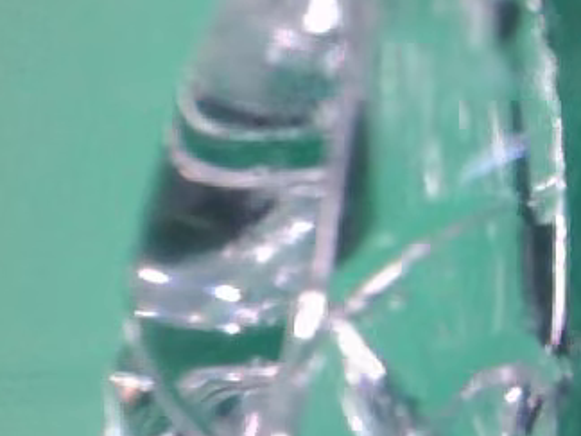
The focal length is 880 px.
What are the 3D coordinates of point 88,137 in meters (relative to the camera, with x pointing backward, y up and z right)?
(-0.264, 0.023, -0.057)

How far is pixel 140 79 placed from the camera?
0.909 ft

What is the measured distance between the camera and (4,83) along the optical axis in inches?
9.38

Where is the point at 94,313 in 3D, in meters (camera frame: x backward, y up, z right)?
(-0.278, -0.029, -0.059)

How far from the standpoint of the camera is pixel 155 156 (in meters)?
0.289

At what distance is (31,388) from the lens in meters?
0.261

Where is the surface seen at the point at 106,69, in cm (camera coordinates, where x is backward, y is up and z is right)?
(-26.6, 4.2, -5.2)

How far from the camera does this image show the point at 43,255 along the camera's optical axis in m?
0.257

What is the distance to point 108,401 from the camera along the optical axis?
29.1 cm

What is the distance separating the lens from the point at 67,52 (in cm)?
25.3

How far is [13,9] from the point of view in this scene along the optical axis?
23.7cm

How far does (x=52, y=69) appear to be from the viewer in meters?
0.250
